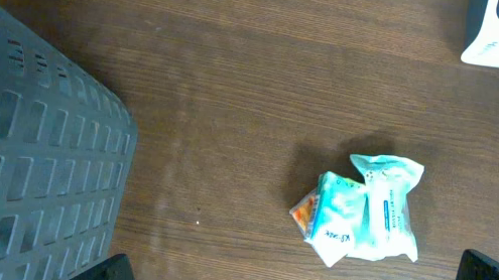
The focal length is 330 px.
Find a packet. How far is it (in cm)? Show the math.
Position in the image: (392, 173)
Edges: (384, 256), (387, 156)
Span in the image = sqrt((387 - 384)^2 + (256 - 156)^2) = 100 px
Actual span: about 10.9 cm
Depth = focal length * actual span / span in the image = 330 * 10.9 / 100 = 36.0 cm
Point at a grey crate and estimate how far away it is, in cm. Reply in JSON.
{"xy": [56, 130], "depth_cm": 22.9}
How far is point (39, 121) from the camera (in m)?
0.21
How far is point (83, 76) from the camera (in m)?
0.27
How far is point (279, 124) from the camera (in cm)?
39.5
